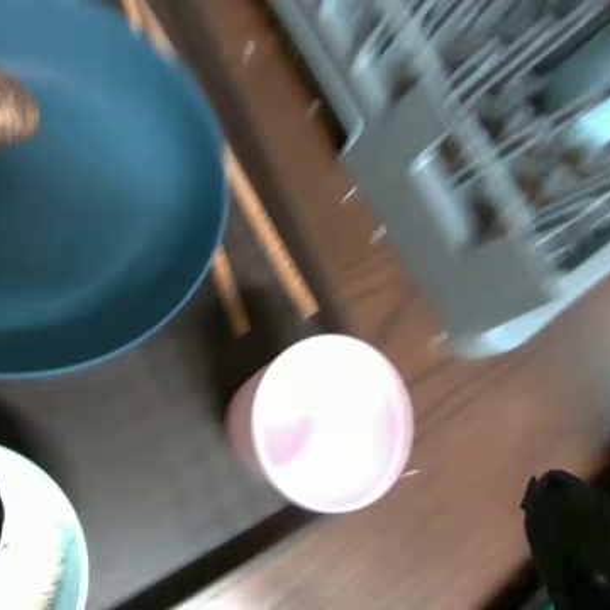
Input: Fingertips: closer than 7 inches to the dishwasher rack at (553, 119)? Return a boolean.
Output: false
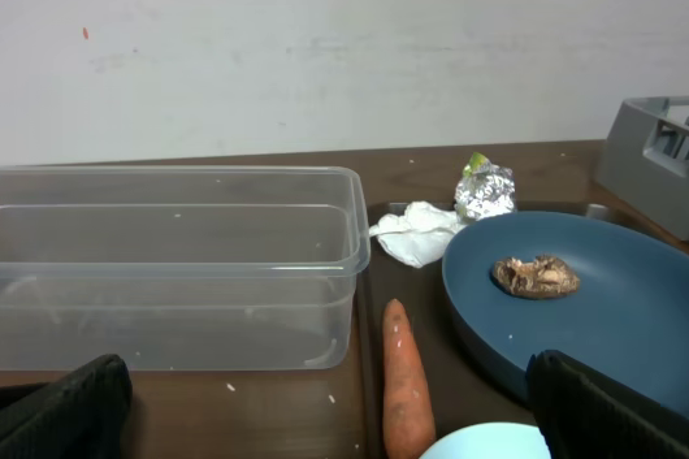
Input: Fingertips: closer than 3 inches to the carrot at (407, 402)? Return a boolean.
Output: false
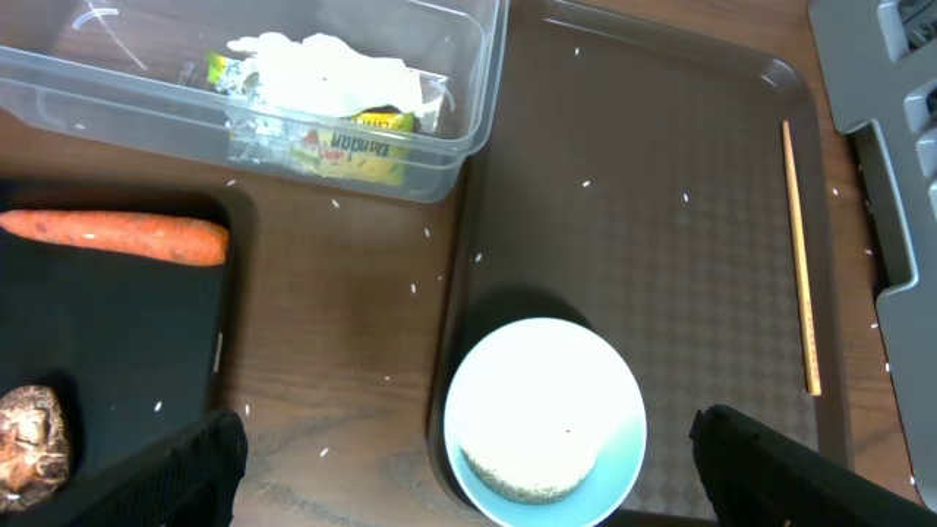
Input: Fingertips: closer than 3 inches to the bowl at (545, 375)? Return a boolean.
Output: false
